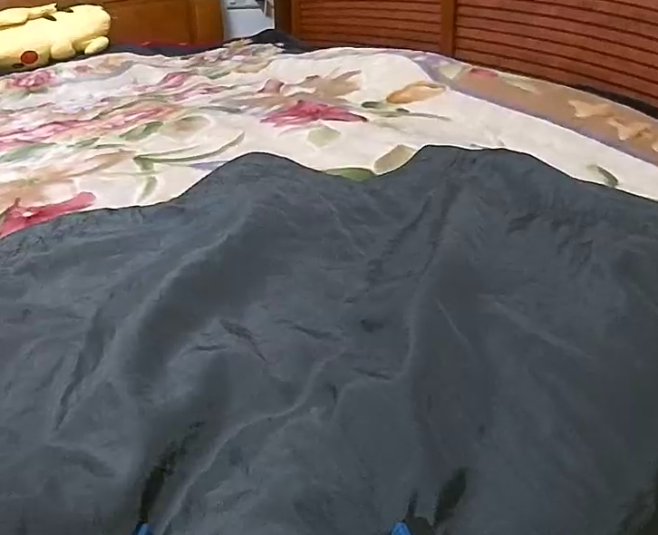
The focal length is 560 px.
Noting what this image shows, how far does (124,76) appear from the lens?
1276 mm

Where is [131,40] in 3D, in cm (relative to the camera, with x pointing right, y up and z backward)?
(-61.8, 78.1, -166.5)

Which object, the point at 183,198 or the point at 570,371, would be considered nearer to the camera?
the point at 570,371

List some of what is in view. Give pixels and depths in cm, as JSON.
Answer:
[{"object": "yellow plush toy", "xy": [35, 34], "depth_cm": 133.5}, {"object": "floral bedspread", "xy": [189, 121], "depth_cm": 70.8}, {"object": "dark grey jacket-like garment", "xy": [281, 349], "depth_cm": 17.6}]

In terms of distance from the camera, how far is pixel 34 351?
0.18 m

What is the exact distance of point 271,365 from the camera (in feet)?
0.55

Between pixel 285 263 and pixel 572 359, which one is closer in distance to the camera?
pixel 572 359

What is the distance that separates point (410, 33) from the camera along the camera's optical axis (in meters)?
1.25

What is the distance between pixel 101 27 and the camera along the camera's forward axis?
1.43 m

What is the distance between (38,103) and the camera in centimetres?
112.3

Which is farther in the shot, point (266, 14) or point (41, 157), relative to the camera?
point (266, 14)

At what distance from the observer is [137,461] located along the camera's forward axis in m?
0.13

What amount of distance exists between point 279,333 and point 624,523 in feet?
0.40

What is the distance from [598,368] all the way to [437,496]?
0.07 metres

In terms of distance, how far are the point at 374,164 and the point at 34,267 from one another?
34.9 cm

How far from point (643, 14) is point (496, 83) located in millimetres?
327

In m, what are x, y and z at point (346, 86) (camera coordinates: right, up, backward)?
(0.032, 0.290, -0.860)

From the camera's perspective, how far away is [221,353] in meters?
0.17
